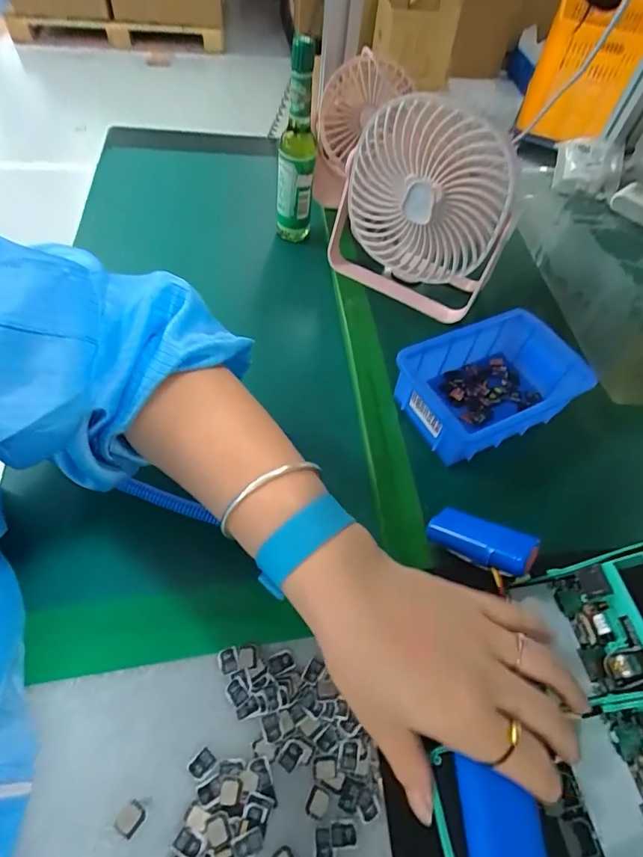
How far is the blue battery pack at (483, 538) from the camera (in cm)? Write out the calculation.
Endpoints: (427, 523), (534, 561)
Real size ≈ 7.7 cm
Apparent size = √((534 − 427)² + (561 − 523)²) = 114 px
Focal length ≈ 460 px
Depth = focal length × real size ÷ apparent size = 460 × 7.7 ÷ 114 = 31.1 cm
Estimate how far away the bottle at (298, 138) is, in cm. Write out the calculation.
Endpoints: (303, 35), (291, 242)
Real size ≈ 21.7 cm
Apparent size = √((303 − 291)² + (242 − 35)²) = 207 px
Depth = focal length × real size ÷ apparent size = 460 × 21.7 ÷ 207 = 48.2 cm
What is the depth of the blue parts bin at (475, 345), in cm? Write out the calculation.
Endpoints: (409, 418), (566, 343)
Real size ≈ 15.0 cm
Apparent size = √((566 − 409)² + (418 − 343)²) = 174 px
Depth = focal length × real size ÷ apparent size = 460 × 15.0 ÷ 174 = 39.7 cm
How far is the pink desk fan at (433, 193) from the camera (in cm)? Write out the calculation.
Endpoints: (469, 112), (382, 295)
Real size ≈ 19.4 cm
Apparent size = √((469 − 382)² + (295 − 112)²) = 203 px
Depth = focal length × real size ÷ apparent size = 460 × 19.4 ÷ 203 = 44.0 cm
